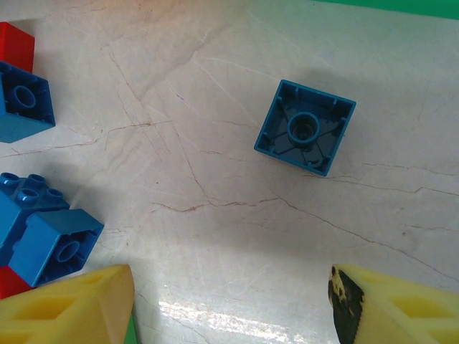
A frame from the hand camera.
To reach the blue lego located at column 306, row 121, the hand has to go right.
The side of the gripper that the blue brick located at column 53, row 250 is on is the left.
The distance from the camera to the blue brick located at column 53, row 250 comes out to 141 mm.
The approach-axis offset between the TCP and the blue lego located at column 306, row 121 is 51 mm.
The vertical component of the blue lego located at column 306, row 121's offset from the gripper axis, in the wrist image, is 39 mm up.
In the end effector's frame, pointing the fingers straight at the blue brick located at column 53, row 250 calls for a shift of 89 mm left and 25 mm down.
